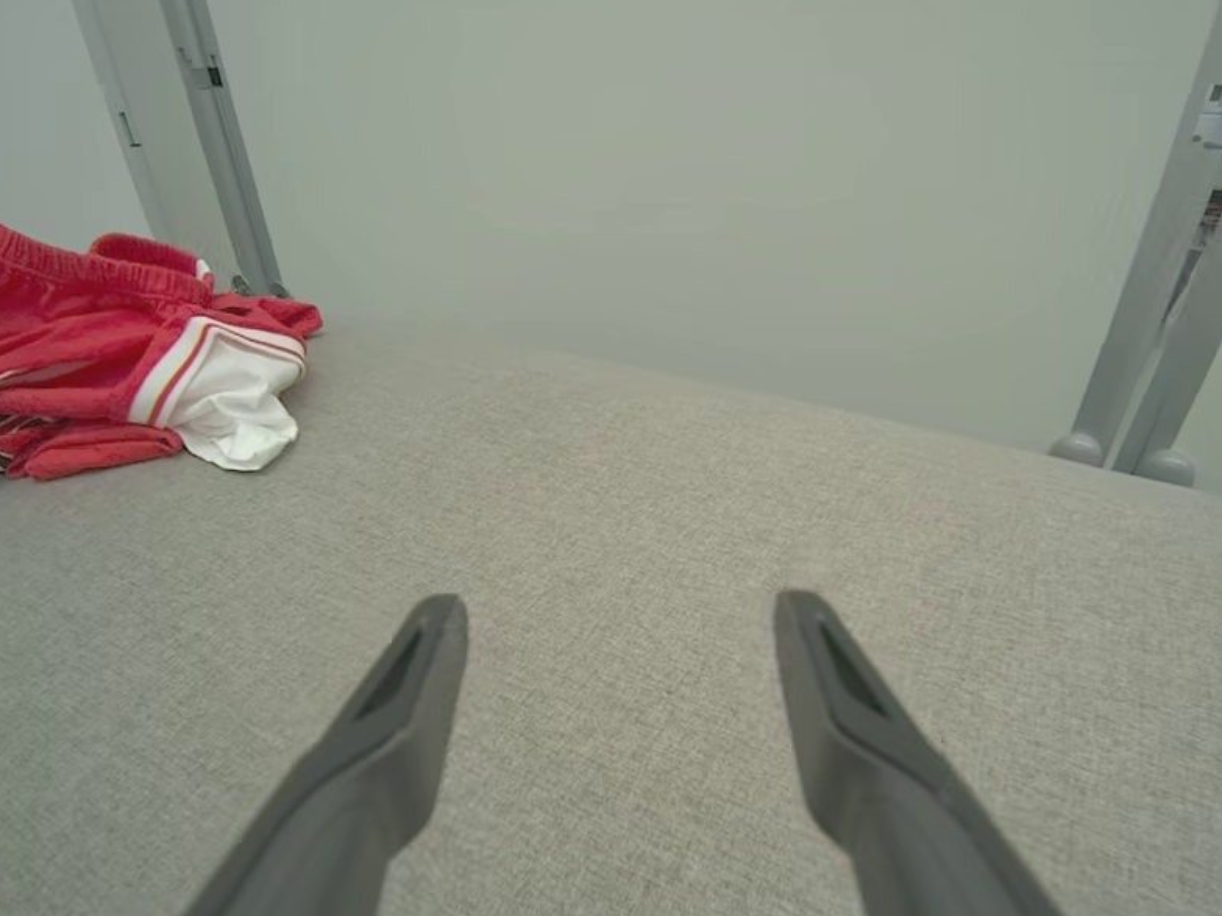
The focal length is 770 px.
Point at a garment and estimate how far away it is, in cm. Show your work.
Position in the image: (47, 362)
Opposite edges: (16, 233), (44, 478)
Size in the image = √((44 - 16)² + (478 - 233)²) = 247 px
Physical size ≈ 12.1 cm
Depth = focal length · physical size / size in the image = 770 · 12.1 / 247 = 37.7 cm
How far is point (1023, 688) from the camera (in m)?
0.25
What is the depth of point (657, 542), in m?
0.31
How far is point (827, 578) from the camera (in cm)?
29.1
